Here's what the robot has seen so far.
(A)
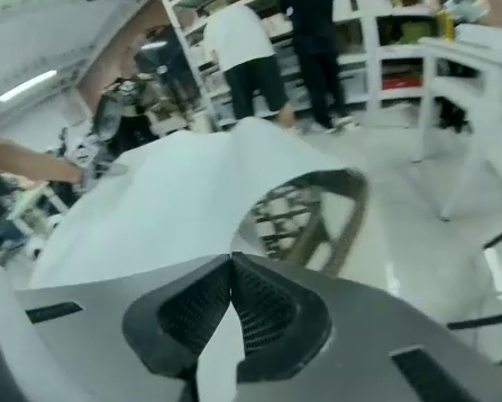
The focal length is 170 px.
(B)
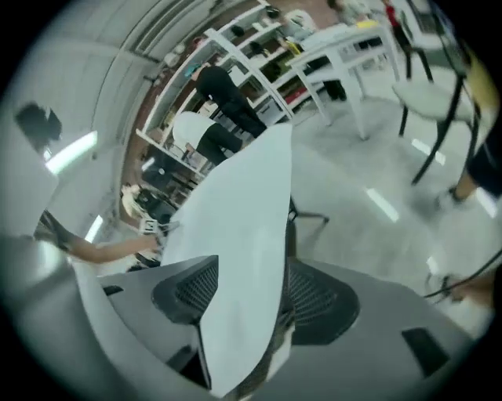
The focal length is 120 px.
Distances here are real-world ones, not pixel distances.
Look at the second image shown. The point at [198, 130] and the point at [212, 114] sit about 0.7 meters from each other.
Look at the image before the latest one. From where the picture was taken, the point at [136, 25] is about 1.6 meters away.
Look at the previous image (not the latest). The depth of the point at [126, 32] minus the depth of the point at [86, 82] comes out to -0.9 meters.
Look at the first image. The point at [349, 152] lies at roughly 1.2 meters from the camera.
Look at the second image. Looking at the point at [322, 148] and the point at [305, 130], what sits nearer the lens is the point at [322, 148].
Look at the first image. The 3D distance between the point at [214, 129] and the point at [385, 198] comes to 2.2 meters.
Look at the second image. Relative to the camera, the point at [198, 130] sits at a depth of 1.2 meters.
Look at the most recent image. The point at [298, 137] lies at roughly 1.3 meters from the camera.
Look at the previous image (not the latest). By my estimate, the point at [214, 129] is 2.3 meters from the camera.
